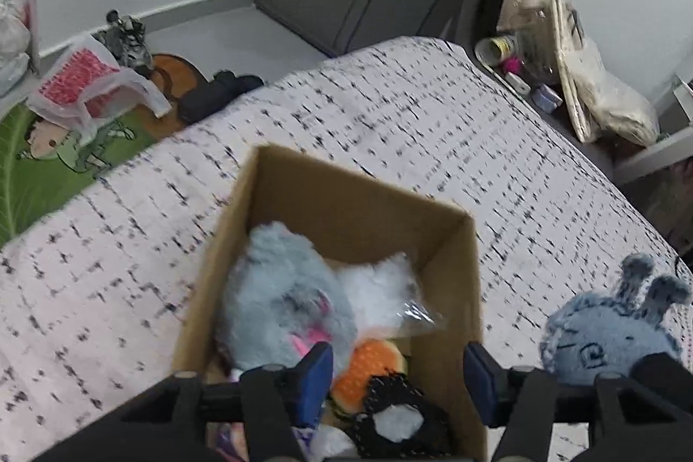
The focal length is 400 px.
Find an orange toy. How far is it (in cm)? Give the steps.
Location: (366, 370)
Endpoints: (333, 400), (396, 345)
Span in pixels = sqrt((396 - 333)^2 + (400 - 345)^2) = 84 px
Real span: about 5.6 cm
Depth = focal length * real span / span in pixels = 400 * 5.6 / 84 = 26.7 cm
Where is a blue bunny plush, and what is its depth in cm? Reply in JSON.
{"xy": [613, 332], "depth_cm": 13.0}
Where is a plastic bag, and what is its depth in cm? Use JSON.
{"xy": [82, 85], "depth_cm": 67.0}
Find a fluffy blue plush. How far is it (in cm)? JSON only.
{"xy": [286, 294], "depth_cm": 21.6}
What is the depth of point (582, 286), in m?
0.448
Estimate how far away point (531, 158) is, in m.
0.561
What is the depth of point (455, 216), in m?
0.274
